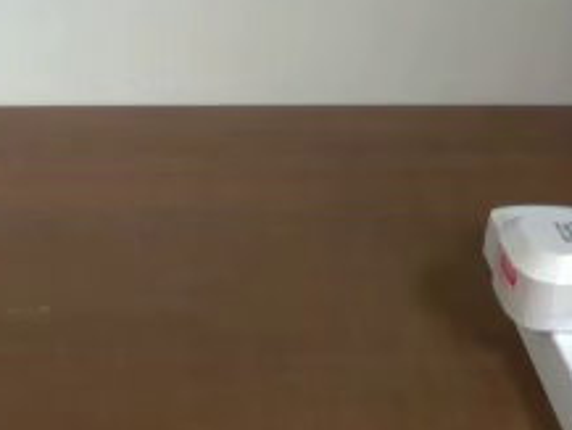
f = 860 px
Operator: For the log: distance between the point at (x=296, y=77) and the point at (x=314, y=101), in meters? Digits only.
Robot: 0.02
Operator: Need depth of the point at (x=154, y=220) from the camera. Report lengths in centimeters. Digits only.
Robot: 48
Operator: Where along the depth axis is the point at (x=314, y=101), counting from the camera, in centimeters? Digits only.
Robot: 63
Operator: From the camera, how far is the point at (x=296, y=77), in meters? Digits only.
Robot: 0.62
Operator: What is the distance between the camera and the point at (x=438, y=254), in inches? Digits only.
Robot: 18
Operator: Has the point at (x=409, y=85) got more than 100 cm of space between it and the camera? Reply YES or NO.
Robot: NO
